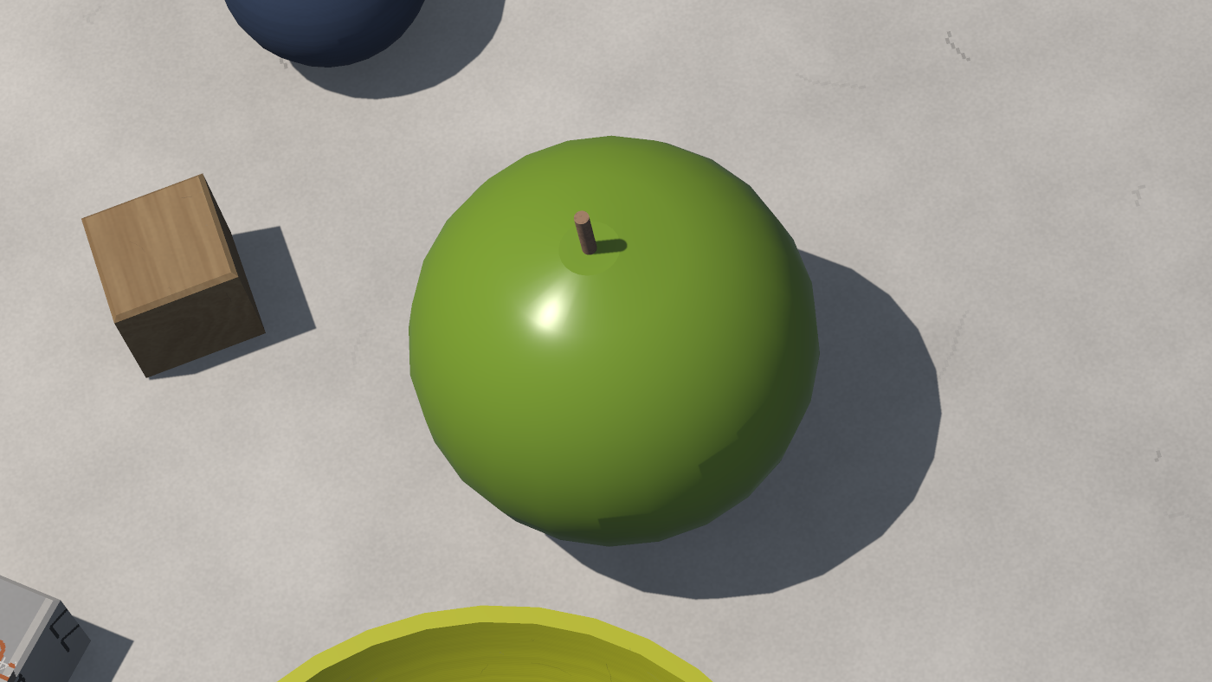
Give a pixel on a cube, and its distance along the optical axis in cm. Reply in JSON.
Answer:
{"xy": [172, 276], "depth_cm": 53.7}

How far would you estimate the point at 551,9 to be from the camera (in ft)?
1.92

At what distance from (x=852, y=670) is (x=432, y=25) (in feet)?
0.53

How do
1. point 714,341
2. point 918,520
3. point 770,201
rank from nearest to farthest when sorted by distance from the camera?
point 714,341 → point 918,520 → point 770,201

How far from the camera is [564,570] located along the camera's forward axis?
52.7cm

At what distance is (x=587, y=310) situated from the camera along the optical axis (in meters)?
0.48

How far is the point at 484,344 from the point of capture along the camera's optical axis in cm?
48.2

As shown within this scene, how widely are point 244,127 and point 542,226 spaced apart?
0.12m

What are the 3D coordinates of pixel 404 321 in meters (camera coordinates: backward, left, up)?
(-0.555, 0.038, 0.004)

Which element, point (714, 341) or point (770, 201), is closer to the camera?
point (714, 341)

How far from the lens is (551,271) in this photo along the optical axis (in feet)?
1.58

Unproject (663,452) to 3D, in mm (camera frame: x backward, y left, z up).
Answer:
(-481, -9, -18)

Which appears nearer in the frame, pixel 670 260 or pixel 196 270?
pixel 670 260

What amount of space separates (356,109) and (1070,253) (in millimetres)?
143

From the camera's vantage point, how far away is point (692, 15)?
579 mm

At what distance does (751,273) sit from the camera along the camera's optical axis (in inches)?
19.11

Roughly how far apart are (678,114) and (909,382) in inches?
2.91

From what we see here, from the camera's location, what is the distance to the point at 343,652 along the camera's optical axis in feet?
1.60
